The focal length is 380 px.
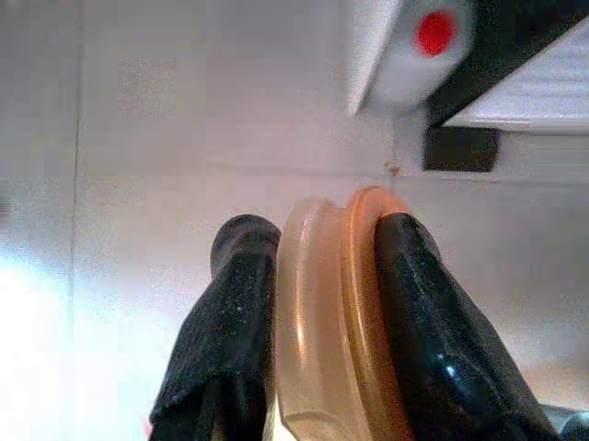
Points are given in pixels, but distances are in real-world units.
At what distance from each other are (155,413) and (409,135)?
639mm

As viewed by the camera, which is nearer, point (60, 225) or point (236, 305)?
point (236, 305)

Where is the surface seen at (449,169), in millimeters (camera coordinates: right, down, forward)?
(251, -85, 622)

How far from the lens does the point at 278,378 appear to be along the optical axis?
6.8cm

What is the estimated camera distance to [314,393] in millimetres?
65

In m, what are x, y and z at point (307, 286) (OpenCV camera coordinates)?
(0.002, 0.013, 0.076)

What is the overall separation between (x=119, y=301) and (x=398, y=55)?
0.610 meters

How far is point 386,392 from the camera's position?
0.212 feet

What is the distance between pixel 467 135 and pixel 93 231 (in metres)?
0.667

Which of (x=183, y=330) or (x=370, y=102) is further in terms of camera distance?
(x=370, y=102)

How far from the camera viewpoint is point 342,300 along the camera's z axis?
2.98 inches

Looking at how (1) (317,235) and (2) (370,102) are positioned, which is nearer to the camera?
(1) (317,235)

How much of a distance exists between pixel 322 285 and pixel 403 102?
558 mm

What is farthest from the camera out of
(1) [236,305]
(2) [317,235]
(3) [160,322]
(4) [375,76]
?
(3) [160,322]

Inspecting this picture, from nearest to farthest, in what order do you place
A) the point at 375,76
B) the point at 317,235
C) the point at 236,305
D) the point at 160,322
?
the point at 236,305 → the point at 317,235 → the point at 375,76 → the point at 160,322

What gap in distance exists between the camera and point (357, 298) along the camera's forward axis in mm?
72

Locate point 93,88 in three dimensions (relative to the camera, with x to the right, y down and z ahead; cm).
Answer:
(-38.0, -24.4, 68.7)

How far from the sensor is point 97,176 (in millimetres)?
680

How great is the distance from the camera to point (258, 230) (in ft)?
0.308

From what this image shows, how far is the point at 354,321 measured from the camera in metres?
0.070

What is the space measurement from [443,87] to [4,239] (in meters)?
0.793

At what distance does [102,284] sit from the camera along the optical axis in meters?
0.677
